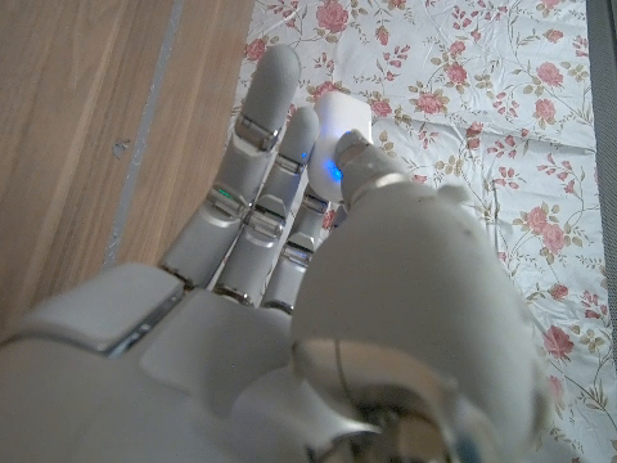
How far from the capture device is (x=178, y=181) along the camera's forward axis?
428 millimetres

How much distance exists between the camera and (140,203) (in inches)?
13.30

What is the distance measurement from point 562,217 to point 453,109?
326 millimetres

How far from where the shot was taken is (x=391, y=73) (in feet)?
2.274

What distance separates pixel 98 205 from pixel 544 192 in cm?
82.8

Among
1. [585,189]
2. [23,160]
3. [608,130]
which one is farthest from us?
[608,130]

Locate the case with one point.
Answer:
[341, 130]

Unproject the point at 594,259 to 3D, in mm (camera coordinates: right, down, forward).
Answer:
(616, 56, 629)

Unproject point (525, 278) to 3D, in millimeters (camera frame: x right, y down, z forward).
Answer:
(456, 92, 611)

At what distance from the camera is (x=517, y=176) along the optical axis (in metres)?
0.664

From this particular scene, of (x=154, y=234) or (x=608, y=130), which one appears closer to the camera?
(x=154, y=234)

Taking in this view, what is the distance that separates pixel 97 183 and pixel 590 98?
3.287ft

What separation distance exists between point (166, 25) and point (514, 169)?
0.724 m

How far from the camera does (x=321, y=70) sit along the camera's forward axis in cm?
68.5

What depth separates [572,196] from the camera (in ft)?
2.153

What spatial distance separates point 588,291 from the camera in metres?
0.614

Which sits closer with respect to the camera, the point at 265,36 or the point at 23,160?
the point at 23,160

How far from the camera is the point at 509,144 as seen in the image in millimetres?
676
